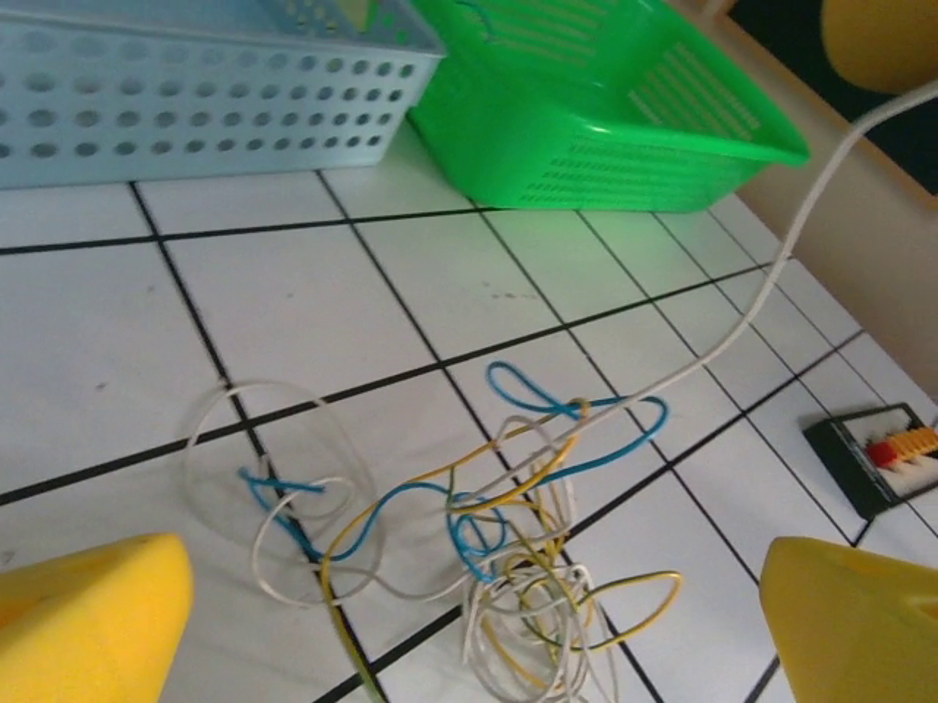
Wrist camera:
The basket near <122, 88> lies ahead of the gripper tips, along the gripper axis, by 0.177 m.
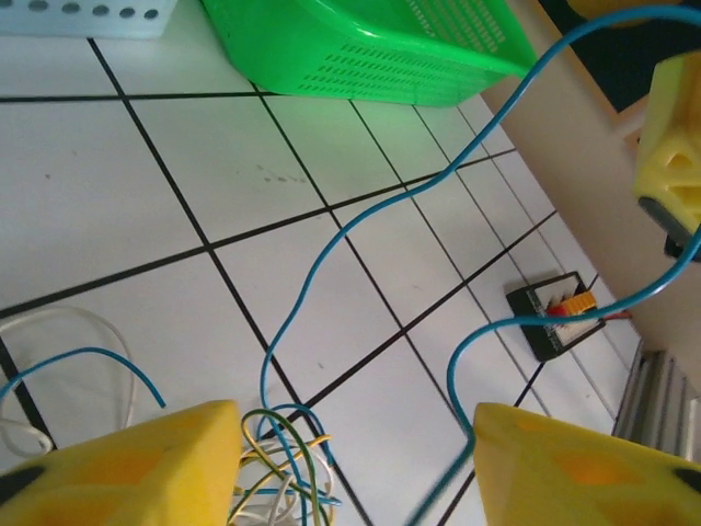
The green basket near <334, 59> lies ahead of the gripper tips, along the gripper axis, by 0.257 m.
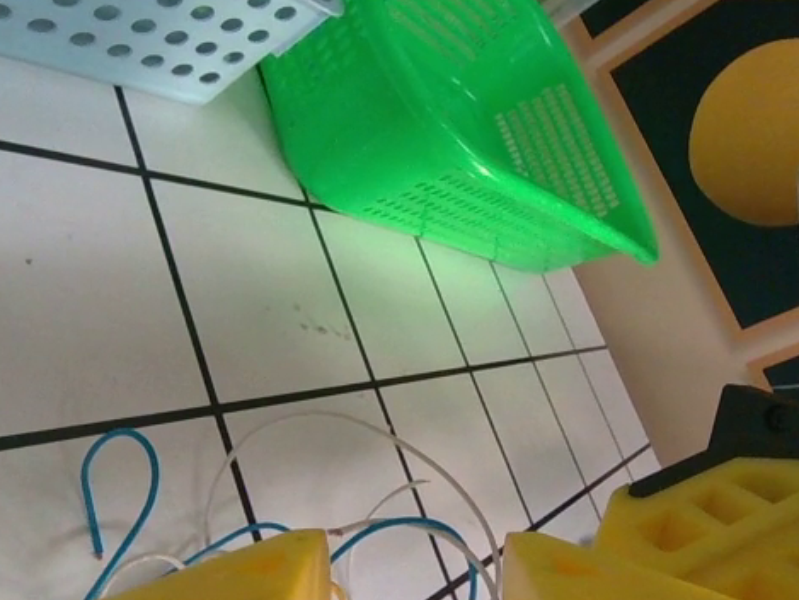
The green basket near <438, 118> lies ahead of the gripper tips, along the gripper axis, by 0.213 m.
